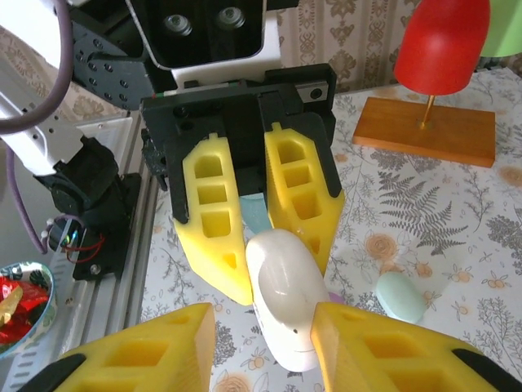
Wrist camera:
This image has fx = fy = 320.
1. Lateral shift needed to align the end effector with the pale teal oval case at (400, 296)? A rough figure will do. Reply in plain English.
Roughly 15 cm right for the pale teal oval case at (400, 296).
2. remaining fingertip advance to the pale teal oval case at (400, 296)? A rough figure will do. Tell me briefly.
That'd be 20 cm.
